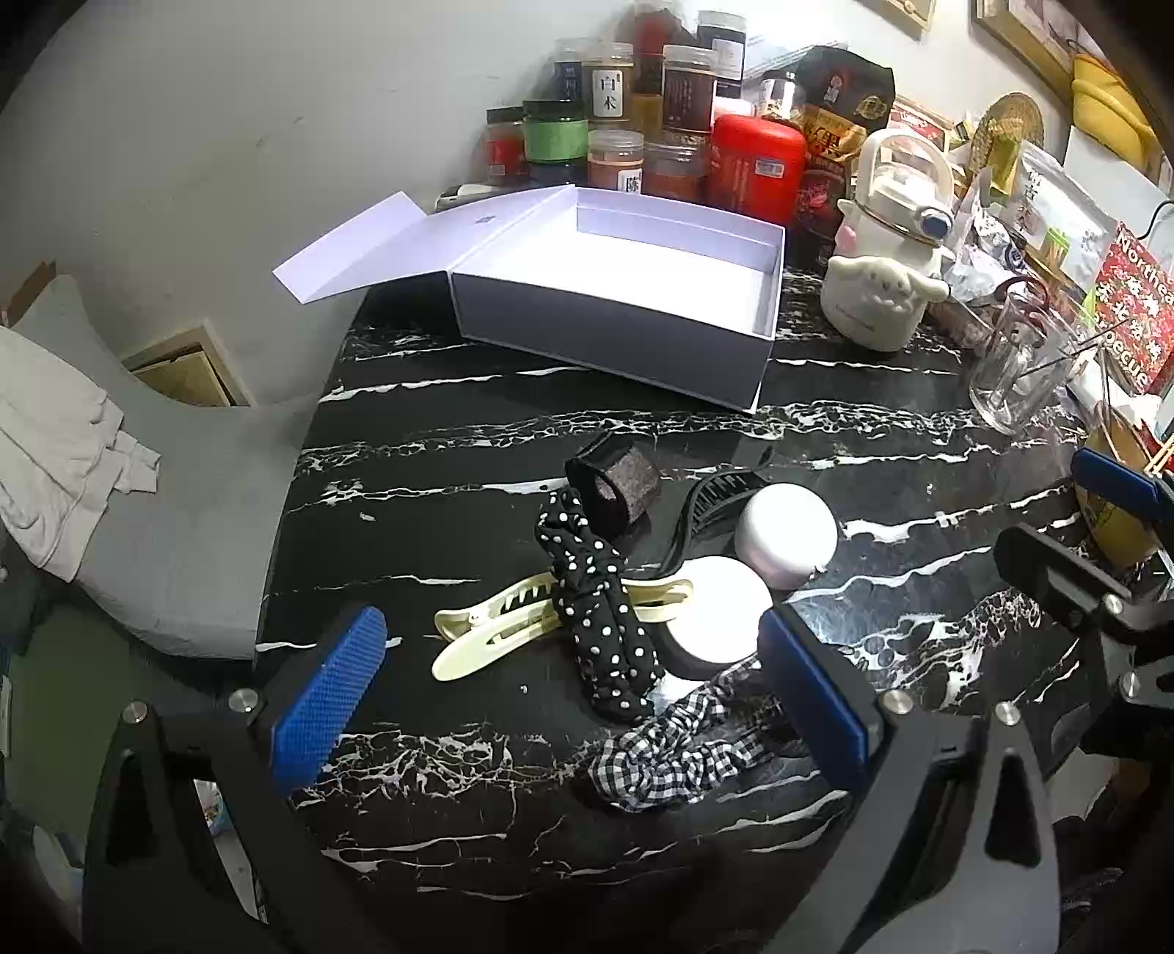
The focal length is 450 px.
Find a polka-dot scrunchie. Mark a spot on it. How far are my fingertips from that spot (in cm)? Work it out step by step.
Where the fingertips would meet: at (571, 588), depth ≈ 13.1 cm
Polka-dot scrunchie: at (621, 667), depth ≈ 15.7 cm
Forward = object depth - fingertip depth = 15.7 - 13.1 = 2.6 cm
Right of the fingertips ≈ 1.9 cm
Down from the fingertips ≈ 3.9 cm
Straight-line distance = √(forward² + right² + down²) = √(2.6² + 1.9² + 3.9²) = 5.1 cm
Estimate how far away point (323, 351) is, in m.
0.704
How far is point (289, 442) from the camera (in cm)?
65.0
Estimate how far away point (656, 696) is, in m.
0.179
